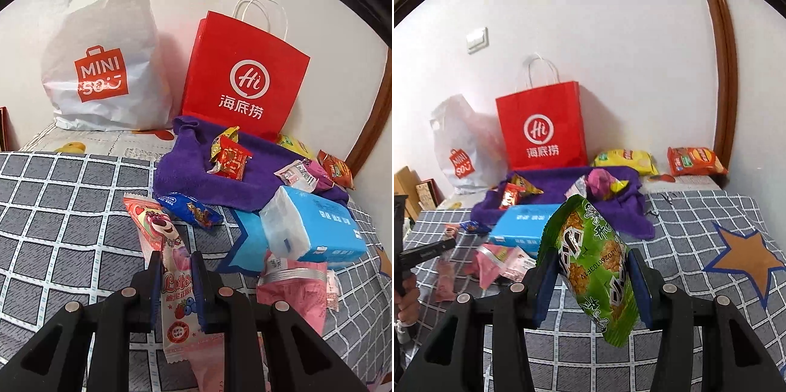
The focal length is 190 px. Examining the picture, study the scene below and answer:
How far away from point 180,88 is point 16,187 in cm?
38.7

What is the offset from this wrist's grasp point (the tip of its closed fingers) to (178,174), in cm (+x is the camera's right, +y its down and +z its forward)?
(-0.4, -6.7, 6.9)

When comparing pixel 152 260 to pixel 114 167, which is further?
pixel 114 167

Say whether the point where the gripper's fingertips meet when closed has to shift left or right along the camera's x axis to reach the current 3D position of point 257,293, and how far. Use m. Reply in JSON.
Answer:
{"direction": "right", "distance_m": 0.070}

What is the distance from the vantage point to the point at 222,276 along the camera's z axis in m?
0.153

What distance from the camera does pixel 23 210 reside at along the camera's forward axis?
0.130 metres

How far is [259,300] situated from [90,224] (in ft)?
0.545

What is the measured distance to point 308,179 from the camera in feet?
0.990

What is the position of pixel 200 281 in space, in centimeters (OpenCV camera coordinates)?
(0.3, 4.2, 8.5)

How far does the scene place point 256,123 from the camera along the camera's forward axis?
364 mm

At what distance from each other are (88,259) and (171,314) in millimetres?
83

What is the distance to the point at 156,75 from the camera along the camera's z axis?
0.264m

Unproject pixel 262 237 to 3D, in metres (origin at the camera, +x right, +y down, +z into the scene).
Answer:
(0.079, 0.047, 0.205)

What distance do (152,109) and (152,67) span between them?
83 millimetres

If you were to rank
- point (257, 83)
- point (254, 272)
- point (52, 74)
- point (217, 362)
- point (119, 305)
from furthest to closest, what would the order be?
point (257, 83) → point (52, 74) → point (254, 272) → point (217, 362) → point (119, 305)

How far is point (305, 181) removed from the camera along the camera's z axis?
30.1cm

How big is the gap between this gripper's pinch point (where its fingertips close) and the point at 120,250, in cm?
5.2

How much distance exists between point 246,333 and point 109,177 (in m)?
0.203

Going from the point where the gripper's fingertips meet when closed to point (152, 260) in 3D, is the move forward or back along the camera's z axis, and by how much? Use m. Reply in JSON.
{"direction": "back", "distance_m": 0.027}

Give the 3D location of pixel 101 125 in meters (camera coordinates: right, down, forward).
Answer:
(-0.170, -0.136, 0.296)

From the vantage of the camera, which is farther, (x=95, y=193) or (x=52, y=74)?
(x=52, y=74)

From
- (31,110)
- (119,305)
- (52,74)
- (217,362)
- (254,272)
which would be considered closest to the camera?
(119,305)

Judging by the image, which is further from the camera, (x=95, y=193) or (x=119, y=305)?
(x=95, y=193)

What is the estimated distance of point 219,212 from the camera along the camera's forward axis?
0.693 ft

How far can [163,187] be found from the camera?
0.644 feet

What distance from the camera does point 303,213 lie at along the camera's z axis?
0.165 m

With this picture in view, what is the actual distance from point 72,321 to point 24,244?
0.123m
